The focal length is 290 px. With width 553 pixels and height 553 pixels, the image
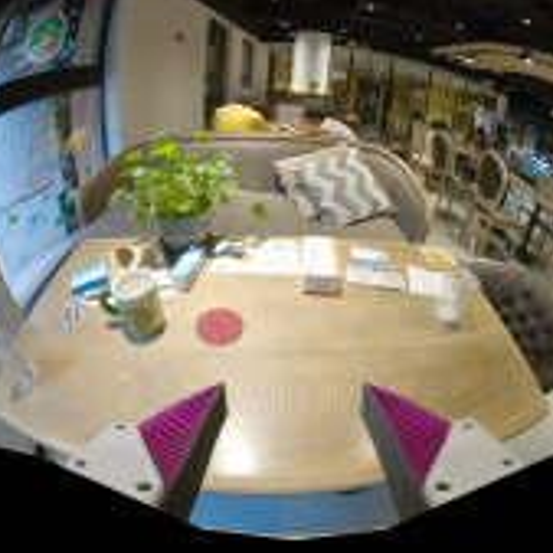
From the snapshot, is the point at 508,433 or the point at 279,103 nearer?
the point at 508,433

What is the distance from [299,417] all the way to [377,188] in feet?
4.214

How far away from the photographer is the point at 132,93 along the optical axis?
1.548 metres

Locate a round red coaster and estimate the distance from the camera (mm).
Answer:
(220, 328), 505 mm

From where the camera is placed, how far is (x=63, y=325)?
0.475 meters

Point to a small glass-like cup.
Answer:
[449,299]

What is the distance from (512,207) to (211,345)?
4715 millimetres

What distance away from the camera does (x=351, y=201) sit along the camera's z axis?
1.324 meters

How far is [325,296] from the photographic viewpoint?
58.7cm

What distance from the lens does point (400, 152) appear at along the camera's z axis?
183.83 inches

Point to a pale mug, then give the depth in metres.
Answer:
(139, 305), 0.430 metres

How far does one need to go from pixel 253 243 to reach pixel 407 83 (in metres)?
6.441

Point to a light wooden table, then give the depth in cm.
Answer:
(289, 391), 40.6 cm

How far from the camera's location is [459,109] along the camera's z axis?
474.7cm

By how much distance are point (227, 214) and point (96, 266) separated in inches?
32.67

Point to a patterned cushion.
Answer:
[338, 184]

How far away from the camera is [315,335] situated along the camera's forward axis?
49.9 cm

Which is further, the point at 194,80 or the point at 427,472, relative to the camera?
the point at 194,80

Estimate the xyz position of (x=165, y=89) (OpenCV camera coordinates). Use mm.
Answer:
(-1044, -1693, 2043)

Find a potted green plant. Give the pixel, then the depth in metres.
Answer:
(175,191), 0.564 metres

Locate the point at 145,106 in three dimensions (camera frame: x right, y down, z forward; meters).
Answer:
(-1.064, -1.348, 1.795)

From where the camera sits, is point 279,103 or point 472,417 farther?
point 279,103

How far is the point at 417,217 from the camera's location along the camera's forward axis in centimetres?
121.1
